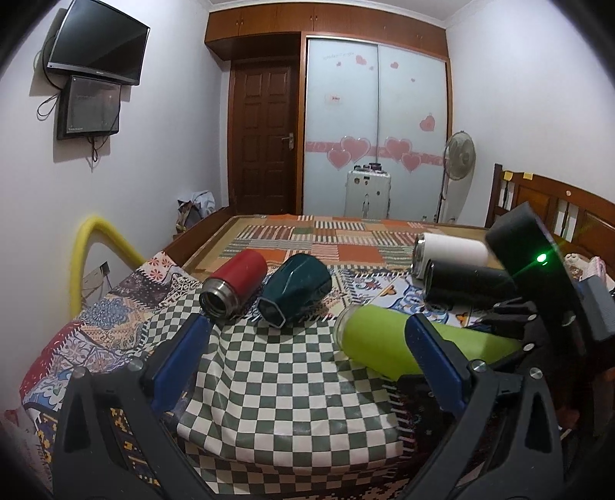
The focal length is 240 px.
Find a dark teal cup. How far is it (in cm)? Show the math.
Location: (302, 280)
Edge pixels: (264, 319), (321, 262)
Span in pixels = √((321 - 264)² + (319 - 262)²) = 81 px
Actual span ≈ 10.2 cm
Depth = focal length · actual span / span in pixels = 240 · 10.2 / 81 = 30.2 cm
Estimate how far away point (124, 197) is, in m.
1.080
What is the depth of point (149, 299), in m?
0.458
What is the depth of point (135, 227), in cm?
121.7
